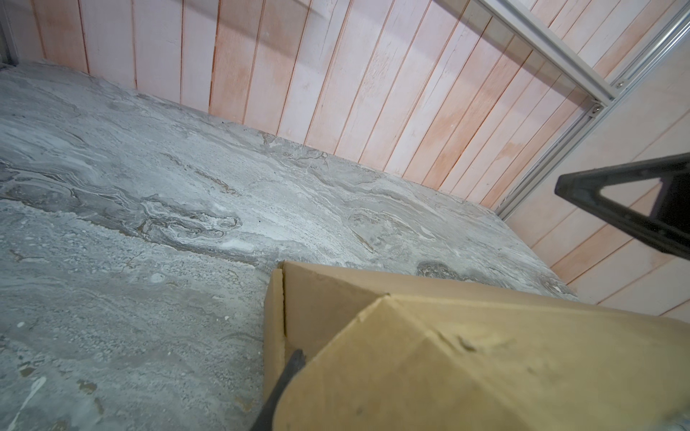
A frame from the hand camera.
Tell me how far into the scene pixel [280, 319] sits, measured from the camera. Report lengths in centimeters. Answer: About 17.6 centimeters
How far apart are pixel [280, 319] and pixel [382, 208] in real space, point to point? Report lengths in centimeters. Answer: About 35.7 centimeters
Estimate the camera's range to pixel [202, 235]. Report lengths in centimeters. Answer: About 26.9 centimeters
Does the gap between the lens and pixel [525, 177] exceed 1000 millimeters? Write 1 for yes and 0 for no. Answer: 0
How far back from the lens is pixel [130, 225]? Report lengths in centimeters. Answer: About 24.3 centimeters
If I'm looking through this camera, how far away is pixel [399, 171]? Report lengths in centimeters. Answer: About 66.9 centimeters
